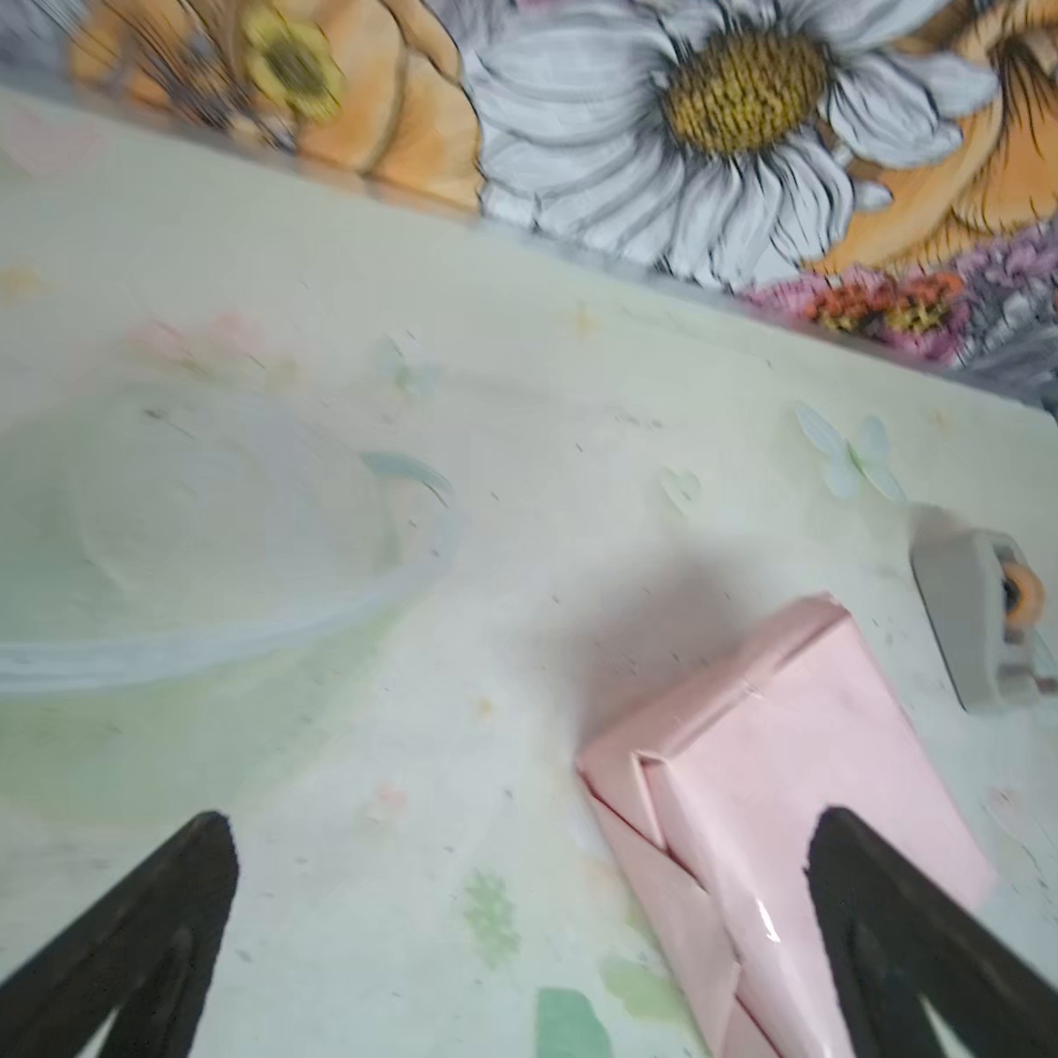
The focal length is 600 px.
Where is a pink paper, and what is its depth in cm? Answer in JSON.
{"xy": [715, 777], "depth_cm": 23.9}
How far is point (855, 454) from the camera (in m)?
0.496
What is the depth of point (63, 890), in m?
0.217
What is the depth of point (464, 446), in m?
0.357
